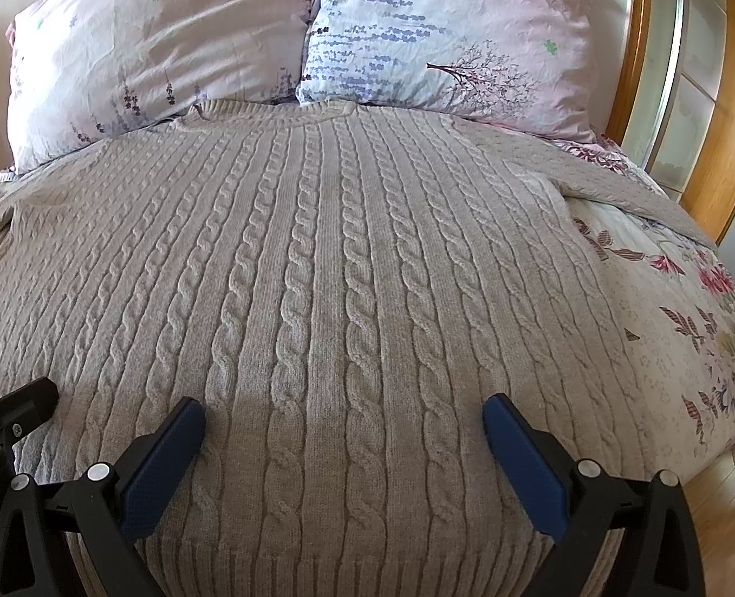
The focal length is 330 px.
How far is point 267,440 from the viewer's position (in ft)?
0.317

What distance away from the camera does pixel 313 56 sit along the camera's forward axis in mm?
322

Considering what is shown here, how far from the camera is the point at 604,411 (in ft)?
0.345

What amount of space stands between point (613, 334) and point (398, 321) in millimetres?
111

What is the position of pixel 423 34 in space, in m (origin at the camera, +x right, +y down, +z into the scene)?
(0.071, -0.302, 0.289)

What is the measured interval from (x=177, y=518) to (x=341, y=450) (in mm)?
58

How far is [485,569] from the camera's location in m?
0.071

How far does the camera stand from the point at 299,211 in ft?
0.599

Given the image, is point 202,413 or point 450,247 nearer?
point 202,413

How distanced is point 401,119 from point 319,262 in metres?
0.242

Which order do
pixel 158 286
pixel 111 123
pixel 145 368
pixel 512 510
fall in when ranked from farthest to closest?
pixel 111 123, pixel 158 286, pixel 145 368, pixel 512 510

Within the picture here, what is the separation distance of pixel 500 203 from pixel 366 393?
160mm

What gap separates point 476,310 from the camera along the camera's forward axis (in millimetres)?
138

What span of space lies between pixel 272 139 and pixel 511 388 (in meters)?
0.272

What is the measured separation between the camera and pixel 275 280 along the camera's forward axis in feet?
0.467

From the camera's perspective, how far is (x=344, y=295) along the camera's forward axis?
13.8 cm

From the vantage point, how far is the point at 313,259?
154 mm

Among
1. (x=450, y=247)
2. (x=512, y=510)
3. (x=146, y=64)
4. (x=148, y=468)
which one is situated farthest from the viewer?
(x=146, y=64)

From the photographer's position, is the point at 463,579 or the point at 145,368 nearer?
the point at 463,579

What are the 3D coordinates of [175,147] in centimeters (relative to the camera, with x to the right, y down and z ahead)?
(-18.6, -15.1, 26.5)

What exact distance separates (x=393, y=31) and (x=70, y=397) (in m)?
0.432

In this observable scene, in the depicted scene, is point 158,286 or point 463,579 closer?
point 463,579

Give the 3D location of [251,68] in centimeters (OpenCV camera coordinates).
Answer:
(-13.5, -28.0, 31.4)
